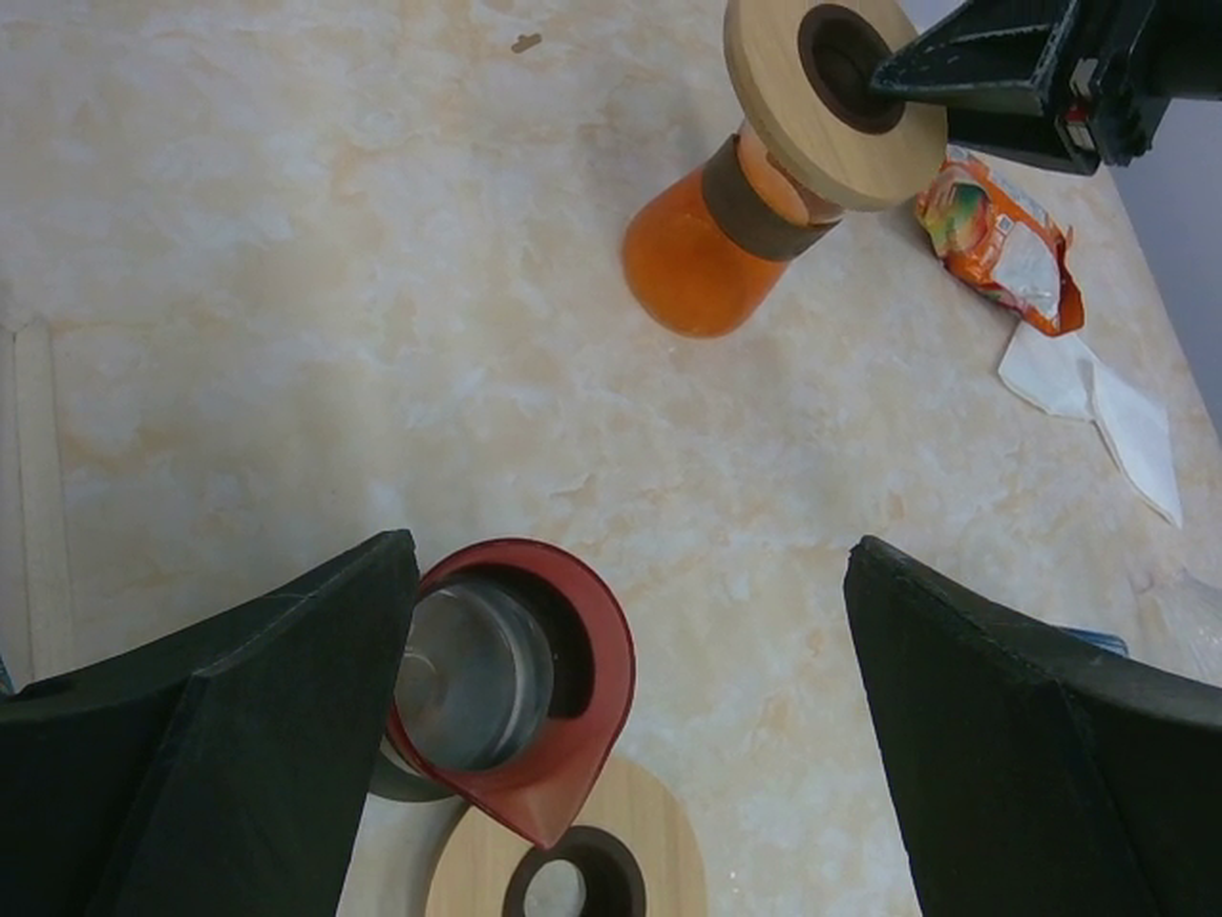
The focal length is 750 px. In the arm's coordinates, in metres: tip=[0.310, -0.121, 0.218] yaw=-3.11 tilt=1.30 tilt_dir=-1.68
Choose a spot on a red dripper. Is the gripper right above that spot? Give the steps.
Red dripper: at (573, 650)
Where the gripper would land: (426, 667)
Error right in the image ≈ 0.031 m
Error up in the image ≈ -0.002 m
Image right, in the arm's axes = (cos(yaw), sin(yaw)) = (cos(-3.11), sin(-3.11)) = (-1.000, -0.032)
Image up, in the arm's axes = (-sin(yaw), cos(yaw)) = (0.032, -1.000)
Move = error right × image right + error up × image up = 0.031 × (-1.000, -0.032) + (-0.002) × (0.032, -1.000) = (-0.031, 0.001) m
Target = tip + move = (0.310, -0.121) + (-0.031, 0.001) = (0.279, -0.120) m
Distance to move = √((-0.031)² + 0.001²) = 0.031 m
Lined up (within 0.02 m)? 0.031 ≥ 0.02, so no
